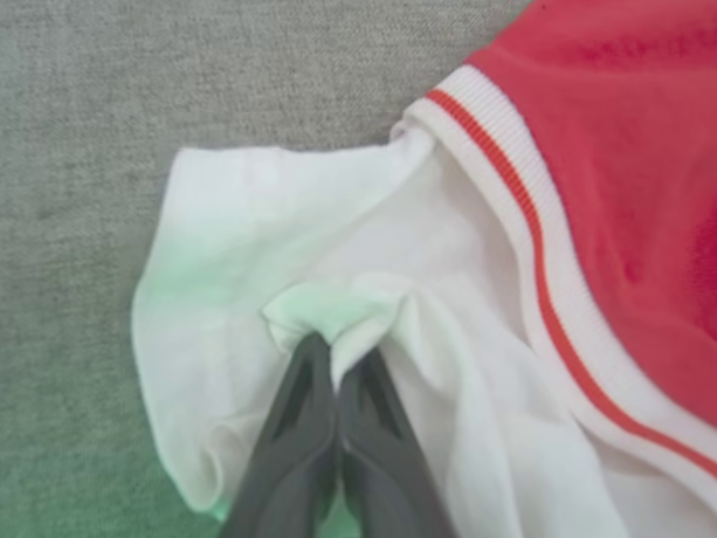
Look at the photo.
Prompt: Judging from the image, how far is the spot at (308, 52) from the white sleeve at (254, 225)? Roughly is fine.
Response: Estimated: 48 mm.

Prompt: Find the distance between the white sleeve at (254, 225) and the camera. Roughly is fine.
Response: Estimated at 103 mm.

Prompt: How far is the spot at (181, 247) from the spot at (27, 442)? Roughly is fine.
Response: They're about 39 mm apart.

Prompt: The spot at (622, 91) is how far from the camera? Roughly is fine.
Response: 121 mm, roughly.

